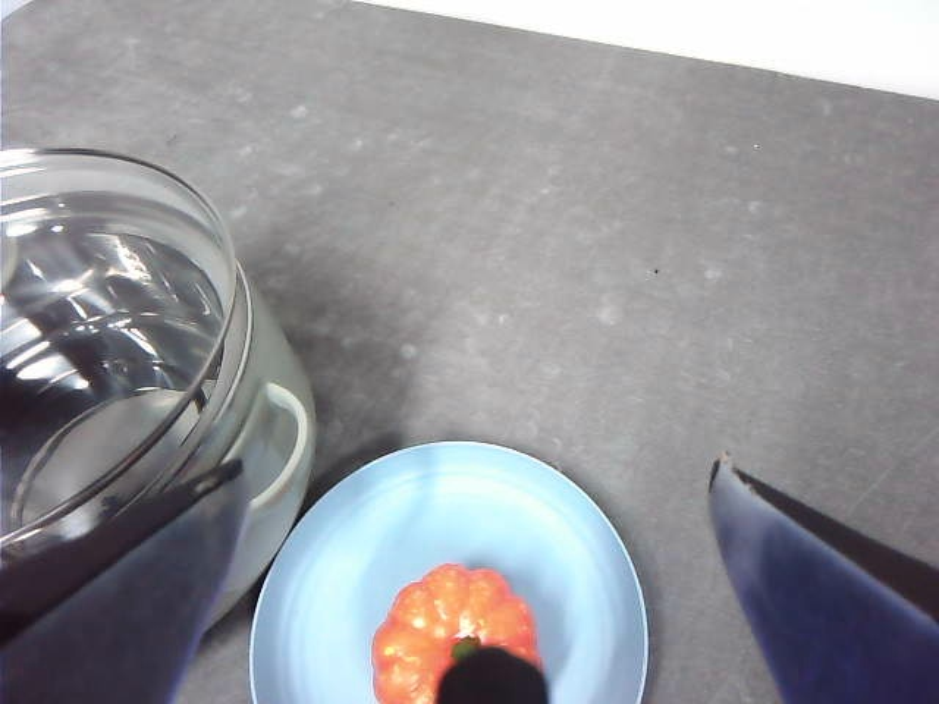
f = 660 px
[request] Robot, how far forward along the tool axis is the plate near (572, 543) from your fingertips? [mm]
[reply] 192
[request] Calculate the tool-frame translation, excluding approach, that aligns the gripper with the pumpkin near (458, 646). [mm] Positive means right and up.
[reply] [-10, -157]
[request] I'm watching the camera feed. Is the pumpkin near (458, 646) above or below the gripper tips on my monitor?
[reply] below
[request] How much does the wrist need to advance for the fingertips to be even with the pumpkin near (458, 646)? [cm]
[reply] 11.2
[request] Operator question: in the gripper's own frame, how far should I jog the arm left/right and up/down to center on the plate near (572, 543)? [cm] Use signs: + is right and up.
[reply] [5.2, -16.3]
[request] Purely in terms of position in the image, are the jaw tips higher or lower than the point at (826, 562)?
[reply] higher
